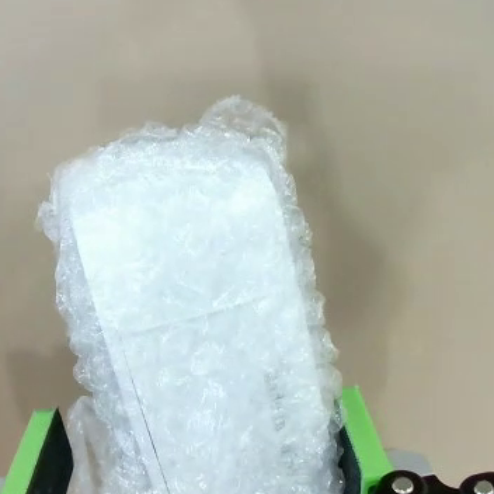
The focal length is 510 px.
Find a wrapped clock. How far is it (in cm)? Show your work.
Pixel: (185, 348)
Opposite edges: (78, 359), (330, 340)
Size in pixels = √((330 - 78)² + (359 - 340)²) = 253 px
Real size ≈ 6.1 cm
Depth = focal length × real size / size in pixels = 510 × 6.1 / 253 = 12.3 cm
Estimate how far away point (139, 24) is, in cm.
17.8
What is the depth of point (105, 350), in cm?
11.3
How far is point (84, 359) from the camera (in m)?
0.116
